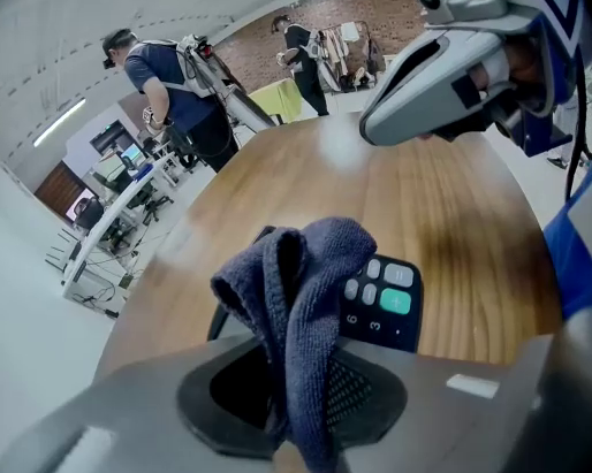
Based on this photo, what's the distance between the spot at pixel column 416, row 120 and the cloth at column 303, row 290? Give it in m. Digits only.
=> 0.119
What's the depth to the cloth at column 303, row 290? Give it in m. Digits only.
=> 0.086
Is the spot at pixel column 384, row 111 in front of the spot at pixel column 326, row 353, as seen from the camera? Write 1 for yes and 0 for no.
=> 0
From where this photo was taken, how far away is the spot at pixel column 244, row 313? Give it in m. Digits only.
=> 0.083
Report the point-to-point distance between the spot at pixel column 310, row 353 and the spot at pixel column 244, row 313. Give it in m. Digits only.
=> 0.039
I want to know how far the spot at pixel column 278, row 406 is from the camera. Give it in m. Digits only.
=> 0.072
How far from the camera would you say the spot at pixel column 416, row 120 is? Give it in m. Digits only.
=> 0.082
